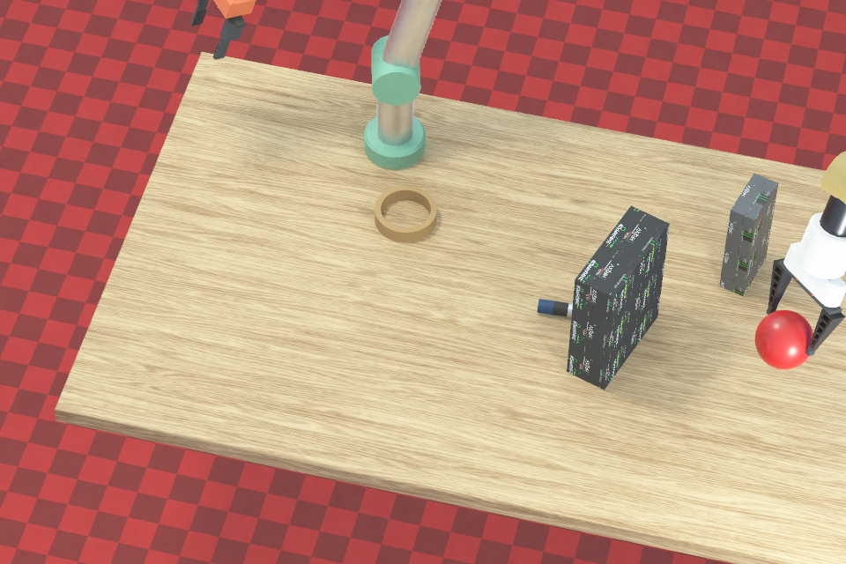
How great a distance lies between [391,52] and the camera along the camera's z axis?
14.160 ft

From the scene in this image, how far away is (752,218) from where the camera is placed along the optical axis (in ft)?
13.766

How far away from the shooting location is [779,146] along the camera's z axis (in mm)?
5782

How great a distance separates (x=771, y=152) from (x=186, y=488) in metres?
1.394

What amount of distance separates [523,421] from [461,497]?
6.23 inches

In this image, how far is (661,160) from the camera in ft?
14.762

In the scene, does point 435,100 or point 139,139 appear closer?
point 435,100

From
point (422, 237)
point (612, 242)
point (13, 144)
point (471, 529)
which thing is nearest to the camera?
point (612, 242)

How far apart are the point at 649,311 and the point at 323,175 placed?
57.1 centimetres

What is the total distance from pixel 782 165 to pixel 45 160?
70.41 inches

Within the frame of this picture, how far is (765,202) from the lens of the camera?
13.831ft

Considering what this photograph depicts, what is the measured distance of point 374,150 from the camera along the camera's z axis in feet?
14.631

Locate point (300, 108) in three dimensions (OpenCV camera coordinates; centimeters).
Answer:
(-19.1, -27.2, 455.6)

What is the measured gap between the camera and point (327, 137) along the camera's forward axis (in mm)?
4519

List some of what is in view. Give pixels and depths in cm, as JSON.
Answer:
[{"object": "battery", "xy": [554, 307], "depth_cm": 428.4}]

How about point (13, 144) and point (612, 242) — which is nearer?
point (612, 242)

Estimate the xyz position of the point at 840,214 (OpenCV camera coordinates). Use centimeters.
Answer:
(53.0, -8.6, 368.8)

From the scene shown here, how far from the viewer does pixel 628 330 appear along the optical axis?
4189mm
